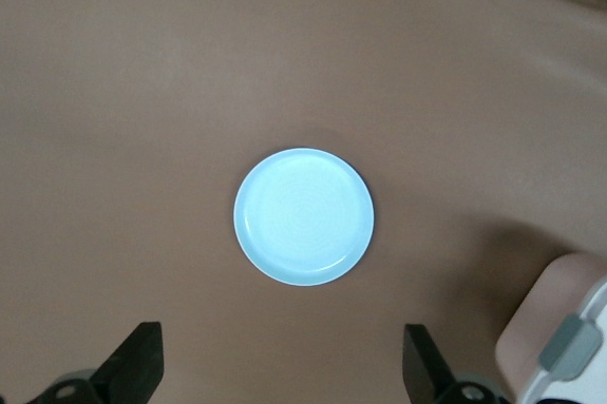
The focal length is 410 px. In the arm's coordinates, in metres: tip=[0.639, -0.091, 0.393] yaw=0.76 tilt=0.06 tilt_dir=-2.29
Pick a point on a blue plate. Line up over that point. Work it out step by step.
Blue plate: at (303, 215)
Going straight down, the gripper lands at: (317, 211)
Error right in the picture: about -0.020 m
Error up in the picture: about -0.006 m
Picture right, in the arm's axes = (cos(yaw), sin(yaw)) = (cos(0.76), sin(0.76)) = (0.725, 0.689)
Picture up, in the arm's axes = (-sin(yaw), cos(yaw)) = (-0.689, 0.725)
Move = error right * picture right + error up * picture up = -0.020 * (0.725, 0.689) + (-0.006) * (-0.689, 0.725) = (-0.010, -0.018) m
Target = tip + move = (0.639, -0.091) + (-0.010, -0.018) = (0.629, -0.109) m
Length of the move = sqrt((-0.010)^2 + (-0.018)^2) = 0.021 m
Lined up already (within 0.02 m)? 0.021 >= 0.02, so no
